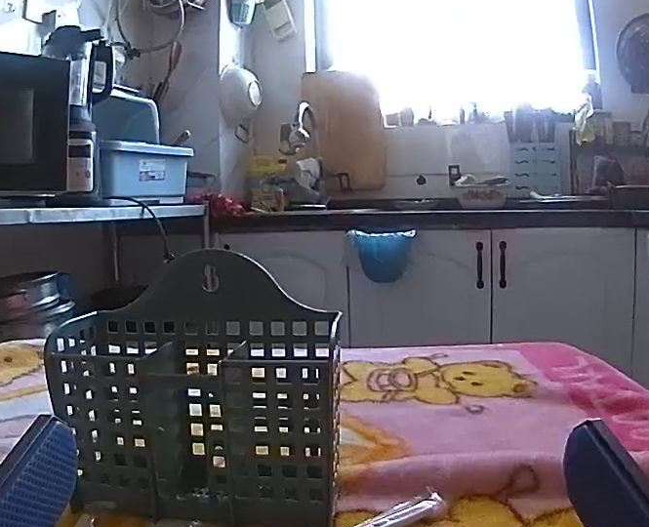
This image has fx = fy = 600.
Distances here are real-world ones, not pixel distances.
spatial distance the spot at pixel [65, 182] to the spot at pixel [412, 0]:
1.78m
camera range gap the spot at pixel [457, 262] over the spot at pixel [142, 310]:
1.24m
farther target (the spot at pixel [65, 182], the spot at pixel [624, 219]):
the spot at pixel [624, 219]
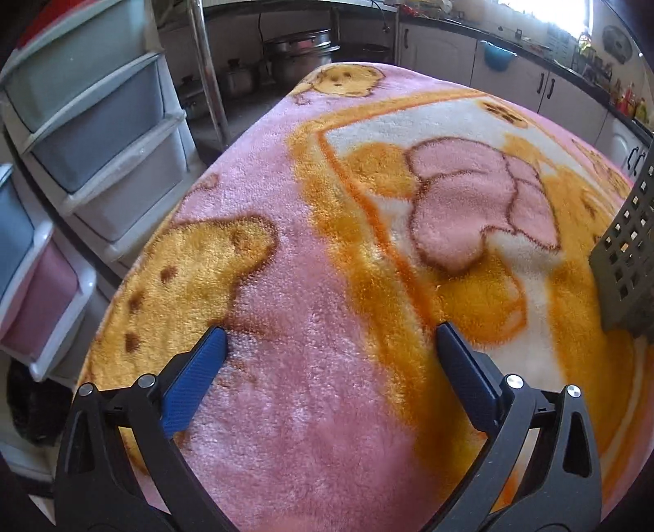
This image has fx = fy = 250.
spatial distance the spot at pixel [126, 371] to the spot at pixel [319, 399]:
0.11m
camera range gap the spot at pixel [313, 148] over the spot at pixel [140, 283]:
0.07m
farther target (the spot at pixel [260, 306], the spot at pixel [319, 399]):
the spot at pixel [260, 306]
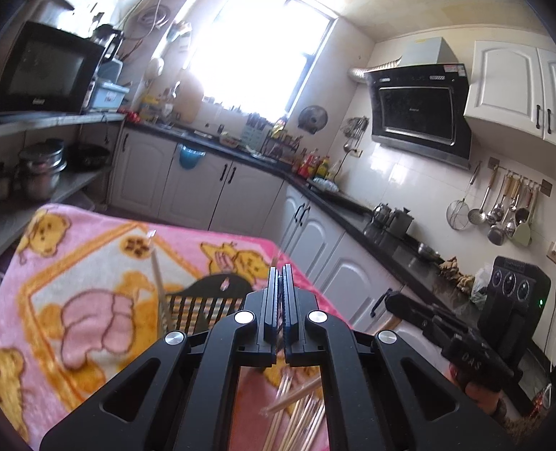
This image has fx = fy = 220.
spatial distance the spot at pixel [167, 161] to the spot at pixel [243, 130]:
0.85m
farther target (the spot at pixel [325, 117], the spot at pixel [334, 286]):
the spot at pixel [325, 117]
